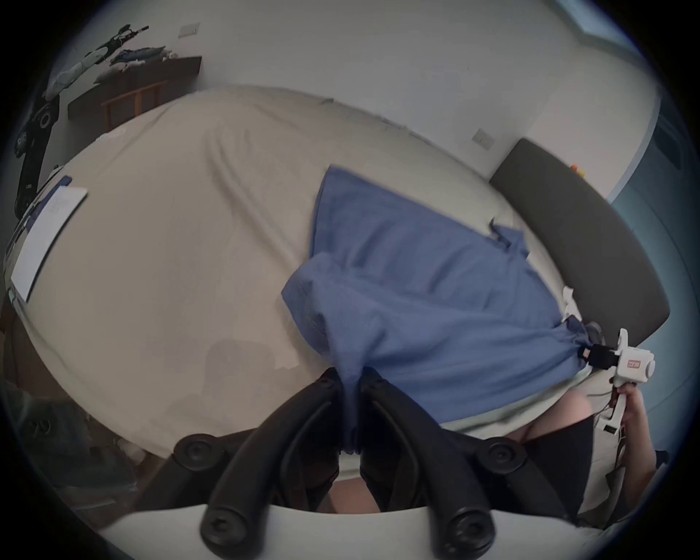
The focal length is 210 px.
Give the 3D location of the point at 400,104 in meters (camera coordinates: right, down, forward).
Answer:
(0.312, -1.090, 0.948)

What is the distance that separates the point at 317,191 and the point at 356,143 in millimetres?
327

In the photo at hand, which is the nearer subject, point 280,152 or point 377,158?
point 280,152

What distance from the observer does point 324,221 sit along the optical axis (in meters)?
0.23

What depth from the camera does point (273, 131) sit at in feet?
1.25

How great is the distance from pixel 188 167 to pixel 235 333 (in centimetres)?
28.1

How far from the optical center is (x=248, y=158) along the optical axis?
0.913 feet

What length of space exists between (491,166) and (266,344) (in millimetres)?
1821

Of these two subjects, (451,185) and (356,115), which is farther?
(356,115)

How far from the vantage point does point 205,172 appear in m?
0.23

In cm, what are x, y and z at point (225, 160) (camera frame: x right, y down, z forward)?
(-20.0, -19.4, 25.8)

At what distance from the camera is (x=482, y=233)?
422 millimetres

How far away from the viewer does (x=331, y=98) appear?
0.93m

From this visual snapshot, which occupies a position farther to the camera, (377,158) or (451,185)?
(451,185)

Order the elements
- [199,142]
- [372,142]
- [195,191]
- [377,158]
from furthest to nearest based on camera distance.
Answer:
[372,142] → [377,158] → [199,142] → [195,191]

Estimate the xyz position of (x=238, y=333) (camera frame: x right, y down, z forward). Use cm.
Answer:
(-8.5, 4.0, 14.1)

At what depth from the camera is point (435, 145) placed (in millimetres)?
1149

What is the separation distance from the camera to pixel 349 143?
0.47 m

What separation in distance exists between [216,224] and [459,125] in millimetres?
1550

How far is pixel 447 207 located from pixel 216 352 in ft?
1.66

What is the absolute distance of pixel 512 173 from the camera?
104.1cm

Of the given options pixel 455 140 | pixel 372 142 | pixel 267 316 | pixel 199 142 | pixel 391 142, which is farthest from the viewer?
pixel 455 140

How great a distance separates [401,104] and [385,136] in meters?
0.60
